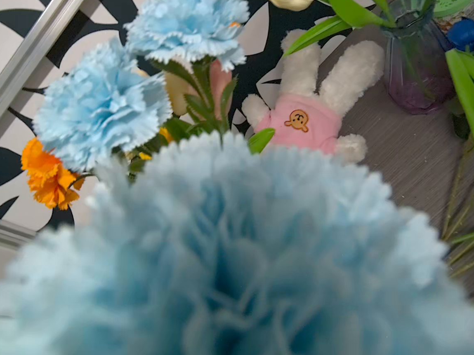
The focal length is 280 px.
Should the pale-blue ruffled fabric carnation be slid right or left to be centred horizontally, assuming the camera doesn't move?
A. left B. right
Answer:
B.
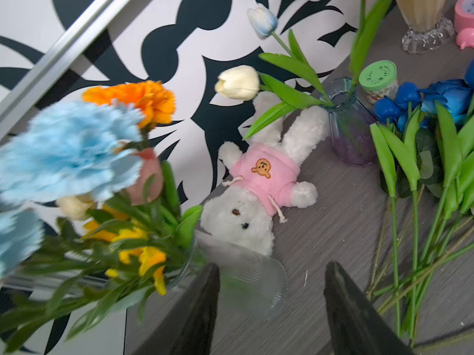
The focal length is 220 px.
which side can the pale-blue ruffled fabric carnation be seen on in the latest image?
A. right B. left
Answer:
B.
